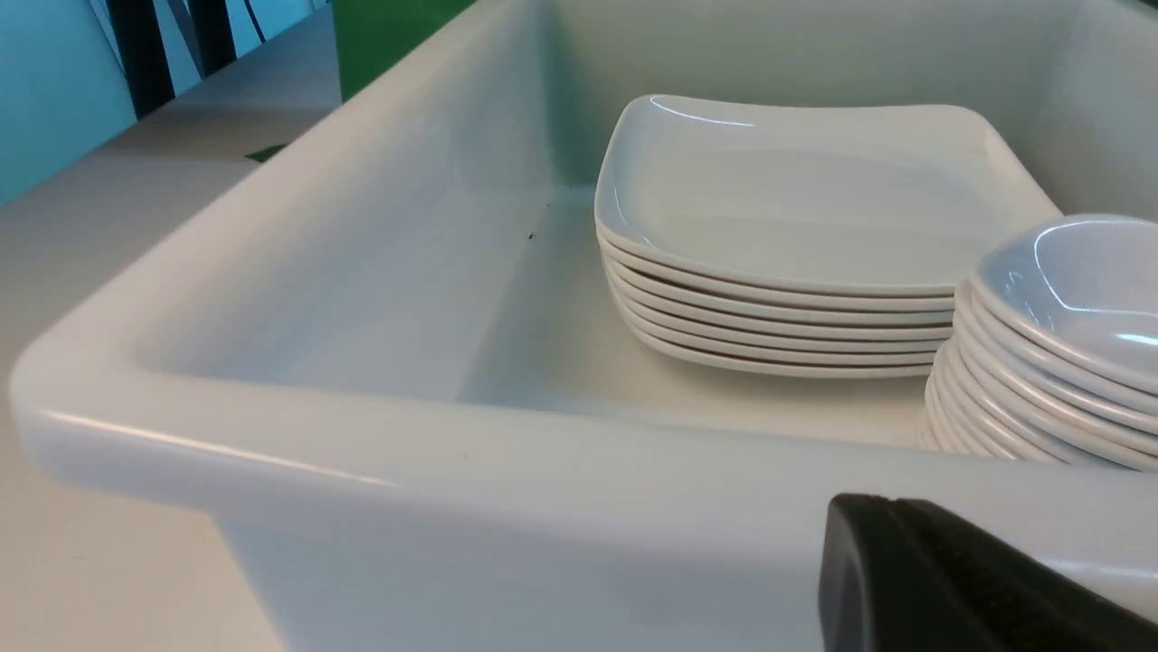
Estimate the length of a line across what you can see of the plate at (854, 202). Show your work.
Real size ≈ 24.5 cm
Edge pixels: (596, 189), (1055, 206)
Size in the image = √((1055 − 596)² + (206 − 189)²) = 459 px
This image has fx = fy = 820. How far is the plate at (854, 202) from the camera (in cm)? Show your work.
Depth = focal length × real size / size in the image = 820 × 24.5 / 459 = 43.8 cm
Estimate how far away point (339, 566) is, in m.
0.211
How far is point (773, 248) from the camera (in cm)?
44.5
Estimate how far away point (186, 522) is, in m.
0.336
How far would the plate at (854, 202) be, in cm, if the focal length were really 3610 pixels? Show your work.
Depth = focal length × real size / size in the image = 3610 × 24.5 / 459 = 192.7 cm
